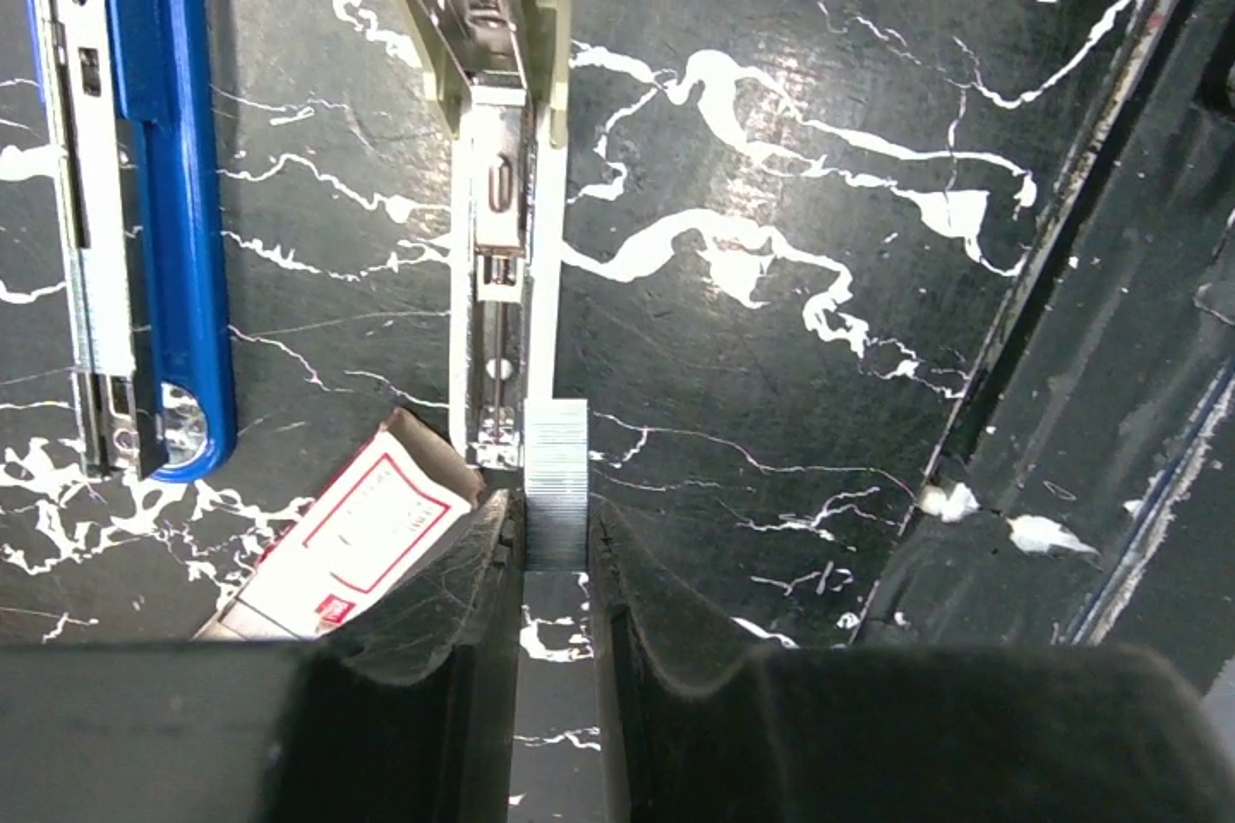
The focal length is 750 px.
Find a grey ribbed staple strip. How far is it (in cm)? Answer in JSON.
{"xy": [556, 419], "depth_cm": 14.0}
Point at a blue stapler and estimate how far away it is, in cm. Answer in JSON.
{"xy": [117, 47], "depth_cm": 17.0}
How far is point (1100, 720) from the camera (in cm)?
3.1
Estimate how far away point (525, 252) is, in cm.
18.4
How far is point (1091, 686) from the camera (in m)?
0.032
